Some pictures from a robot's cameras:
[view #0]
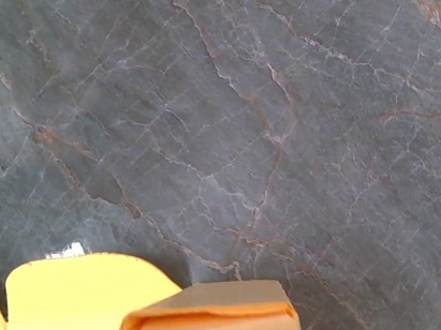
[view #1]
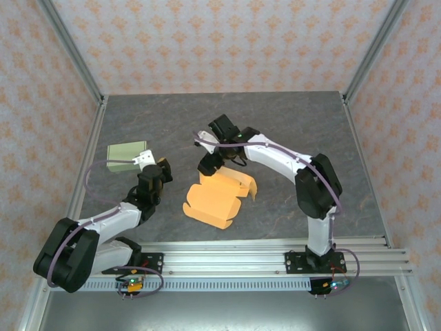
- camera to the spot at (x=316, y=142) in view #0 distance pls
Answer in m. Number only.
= 0.205
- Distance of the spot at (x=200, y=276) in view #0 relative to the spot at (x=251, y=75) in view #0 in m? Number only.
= 0.105
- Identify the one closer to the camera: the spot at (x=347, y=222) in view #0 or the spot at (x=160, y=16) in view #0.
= spot at (x=347, y=222) in view #0
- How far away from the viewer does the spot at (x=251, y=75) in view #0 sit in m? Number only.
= 0.219
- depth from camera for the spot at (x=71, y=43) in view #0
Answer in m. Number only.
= 0.245
